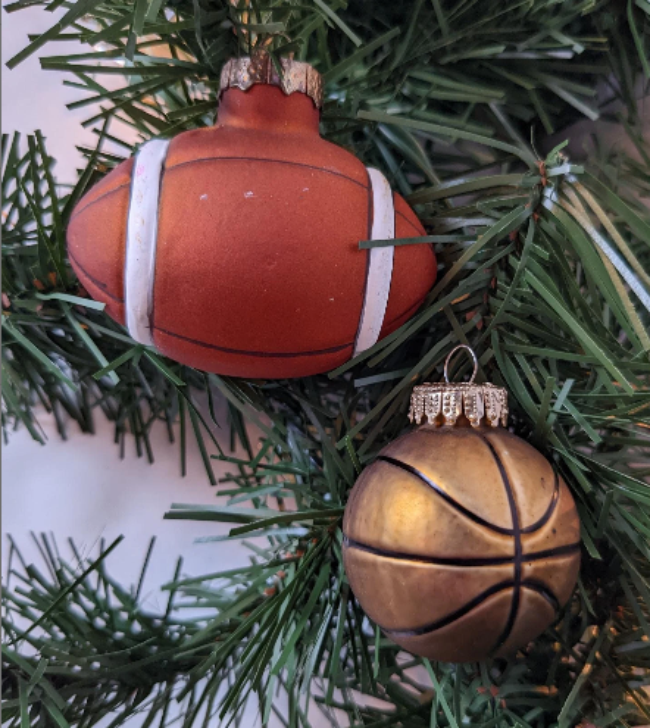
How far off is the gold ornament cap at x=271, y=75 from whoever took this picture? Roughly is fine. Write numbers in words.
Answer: Eighteen centimetres.
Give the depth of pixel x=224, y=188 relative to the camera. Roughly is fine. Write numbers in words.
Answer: Seventeen centimetres.
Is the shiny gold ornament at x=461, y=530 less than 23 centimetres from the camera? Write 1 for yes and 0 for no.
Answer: 1
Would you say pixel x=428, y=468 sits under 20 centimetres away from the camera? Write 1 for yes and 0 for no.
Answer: 1
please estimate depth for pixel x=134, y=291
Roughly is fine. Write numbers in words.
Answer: Seventeen centimetres.
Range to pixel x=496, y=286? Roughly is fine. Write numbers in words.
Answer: Nineteen centimetres.
